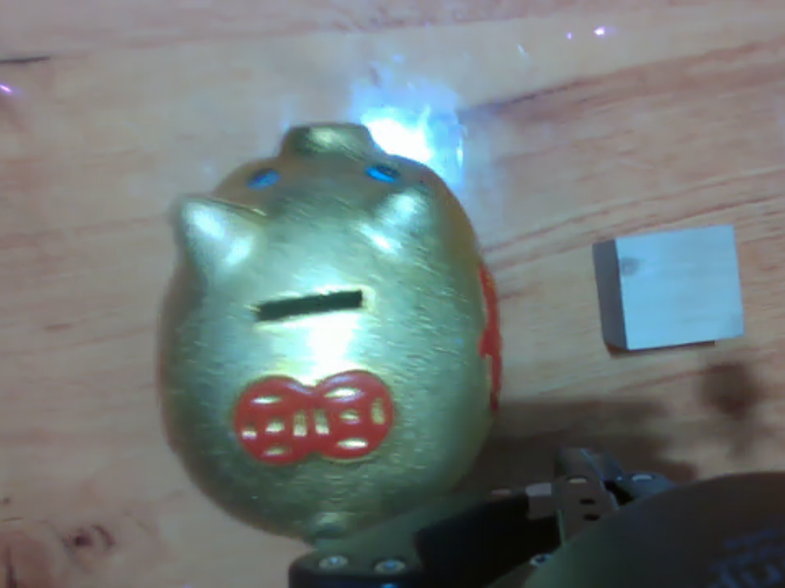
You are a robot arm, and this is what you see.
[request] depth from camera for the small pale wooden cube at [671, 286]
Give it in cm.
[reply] 31.4
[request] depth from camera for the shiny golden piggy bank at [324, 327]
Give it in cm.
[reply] 23.8
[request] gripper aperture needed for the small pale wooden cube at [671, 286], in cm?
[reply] 6.2
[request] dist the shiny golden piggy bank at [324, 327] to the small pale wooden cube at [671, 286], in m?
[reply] 0.154
